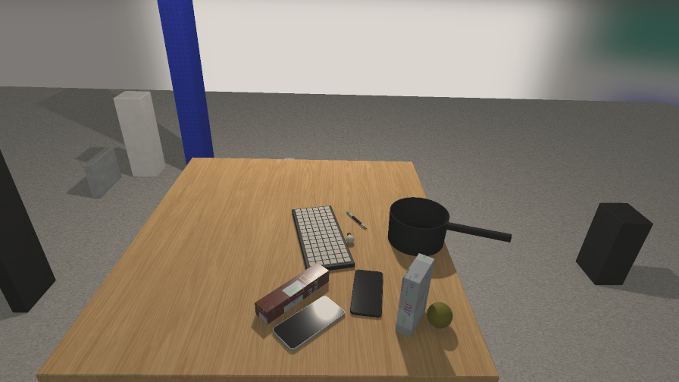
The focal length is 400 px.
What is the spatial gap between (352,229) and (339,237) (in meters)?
0.082

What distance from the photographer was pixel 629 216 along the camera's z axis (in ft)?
6.855

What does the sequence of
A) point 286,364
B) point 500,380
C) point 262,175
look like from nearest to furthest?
1. point 286,364
2. point 262,175
3. point 500,380

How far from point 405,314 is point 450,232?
74.65 inches

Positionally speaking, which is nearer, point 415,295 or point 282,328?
point 415,295

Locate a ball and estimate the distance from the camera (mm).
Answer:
[439,315], 869 mm

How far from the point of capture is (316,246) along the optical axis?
1117mm

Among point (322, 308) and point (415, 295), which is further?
point (322, 308)

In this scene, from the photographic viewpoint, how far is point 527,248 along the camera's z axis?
99.38 inches

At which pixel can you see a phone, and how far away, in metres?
(308, 323), 0.890 metres

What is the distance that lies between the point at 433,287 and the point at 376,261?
16.9 centimetres

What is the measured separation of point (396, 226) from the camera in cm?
111.1

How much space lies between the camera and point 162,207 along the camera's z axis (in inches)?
51.24

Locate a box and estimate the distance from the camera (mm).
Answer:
[291, 292], 930 mm

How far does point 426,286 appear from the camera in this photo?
86.7cm

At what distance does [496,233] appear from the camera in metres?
1.024

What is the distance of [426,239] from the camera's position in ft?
3.570

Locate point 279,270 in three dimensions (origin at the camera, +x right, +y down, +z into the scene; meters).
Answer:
(-0.159, 0.211, 1.050)

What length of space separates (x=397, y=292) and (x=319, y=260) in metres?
0.222

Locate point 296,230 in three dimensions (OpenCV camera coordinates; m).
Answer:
(-0.129, 0.120, 1.201)
